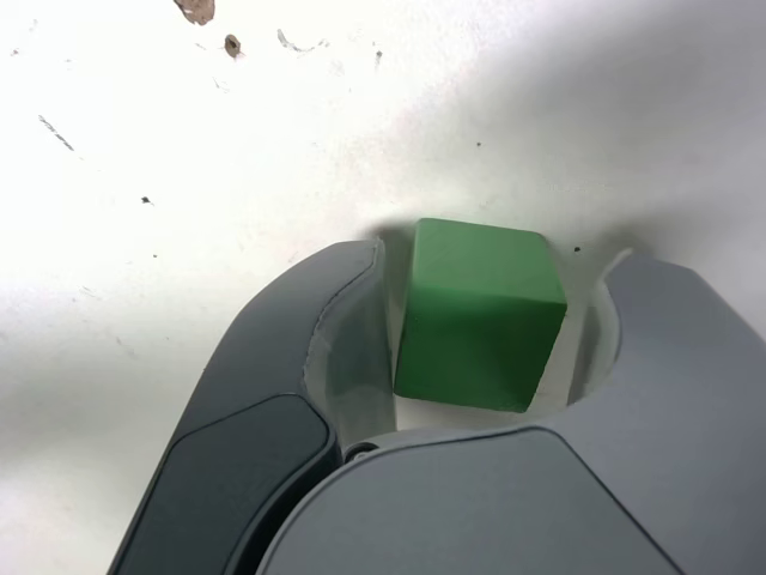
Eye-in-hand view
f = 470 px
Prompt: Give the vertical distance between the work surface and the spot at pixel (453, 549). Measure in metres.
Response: It's 0.111 meters up.

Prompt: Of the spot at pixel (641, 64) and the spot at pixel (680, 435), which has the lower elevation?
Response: The spot at pixel (641, 64) is lower.

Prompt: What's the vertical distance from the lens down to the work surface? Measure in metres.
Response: It's 0.139 meters up.

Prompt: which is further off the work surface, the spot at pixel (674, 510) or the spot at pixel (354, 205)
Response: The spot at pixel (674, 510) is higher.

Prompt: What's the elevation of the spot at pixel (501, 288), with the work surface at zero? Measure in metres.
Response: It's 0.039 meters up.

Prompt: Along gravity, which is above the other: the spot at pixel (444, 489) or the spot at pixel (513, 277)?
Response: It's the spot at pixel (444, 489).

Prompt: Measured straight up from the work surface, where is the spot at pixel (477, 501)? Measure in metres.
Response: It's 0.106 meters up.

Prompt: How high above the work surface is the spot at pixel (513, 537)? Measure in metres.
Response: Its height is 0.110 meters.

